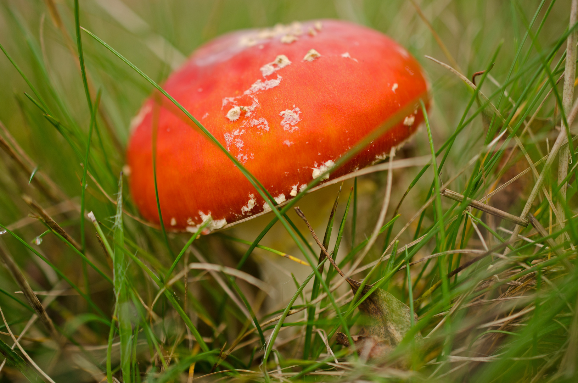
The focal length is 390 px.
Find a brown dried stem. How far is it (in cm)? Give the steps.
Pixel: (483, 207)
Endpoints: (441, 191), (526, 224)
Apparent size = √((526 - 441)² + (224 - 191)²) = 91 px
True size ≈ 2.8 cm
Depth = focal length · true size / apparent size = 390 · 2.8 / 91 = 12.0 cm
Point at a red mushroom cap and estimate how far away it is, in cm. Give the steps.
Pixel: (270, 117)
Endpoints: (131, 177), (411, 57)
Apparent size = √((411 - 131)² + (177 - 57)²) = 305 px
True size ≈ 9.9 cm
Depth = focal length · true size / apparent size = 390 · 9.9 / 305 = 12.7 cm
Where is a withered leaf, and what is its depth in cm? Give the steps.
Pixel: (380, 323)
Endpoints: (377, 288), (382, 356)
Apparent size = √((382 - 377)² + (356 - 288)²) = 68 px
True size ≈ 2.1 cm
Depth = focal length · true size / apparent size = 390 · 2.1 / 68 = 12.0 cm
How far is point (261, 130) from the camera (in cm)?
11.9
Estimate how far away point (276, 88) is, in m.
0.124
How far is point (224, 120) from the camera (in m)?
0.125
